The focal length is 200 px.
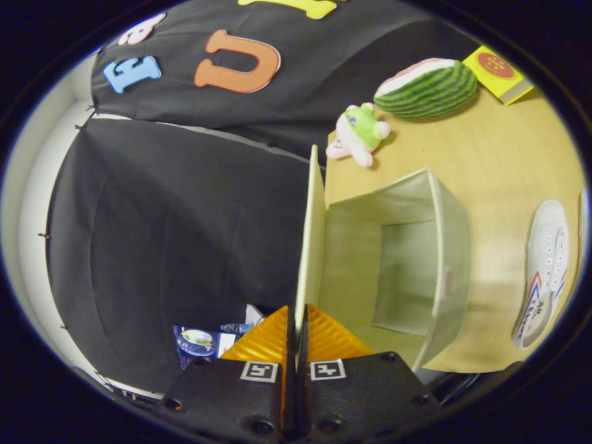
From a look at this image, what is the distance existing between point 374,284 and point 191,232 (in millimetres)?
854

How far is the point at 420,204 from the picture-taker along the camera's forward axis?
27.1 centimetres

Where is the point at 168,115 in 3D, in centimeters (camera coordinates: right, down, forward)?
(-65.8, -65.0, 75.1)

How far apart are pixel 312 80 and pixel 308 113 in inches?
7.68

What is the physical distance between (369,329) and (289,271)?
2.398ft

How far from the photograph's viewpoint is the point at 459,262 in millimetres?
182

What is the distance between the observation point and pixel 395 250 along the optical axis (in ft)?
1.279

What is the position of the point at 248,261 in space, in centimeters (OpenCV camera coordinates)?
(-24.3, 22.7, 99.0)

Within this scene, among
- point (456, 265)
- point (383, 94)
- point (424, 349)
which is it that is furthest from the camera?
point (383, 94)

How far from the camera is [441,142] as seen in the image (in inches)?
12.73

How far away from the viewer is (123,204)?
75.2 cm

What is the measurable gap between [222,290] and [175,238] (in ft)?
1.293

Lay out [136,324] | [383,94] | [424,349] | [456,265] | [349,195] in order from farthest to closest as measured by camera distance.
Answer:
[136,324]
[349,195]
[383,94]
[456,265]
[424,349]

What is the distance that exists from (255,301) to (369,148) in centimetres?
98.9

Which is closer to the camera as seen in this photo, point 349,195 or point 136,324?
point 349,195

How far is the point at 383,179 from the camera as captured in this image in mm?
476

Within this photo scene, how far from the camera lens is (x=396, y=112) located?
1.233 feet

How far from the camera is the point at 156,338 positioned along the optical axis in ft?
2.461

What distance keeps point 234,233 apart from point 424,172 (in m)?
0.893

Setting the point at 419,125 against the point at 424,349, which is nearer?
the point at 424,349

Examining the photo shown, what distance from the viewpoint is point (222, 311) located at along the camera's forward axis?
37.40 inches

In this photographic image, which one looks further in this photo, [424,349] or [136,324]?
[136,324]

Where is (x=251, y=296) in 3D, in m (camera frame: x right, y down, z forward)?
(-0.241, 0.458, 1.005)
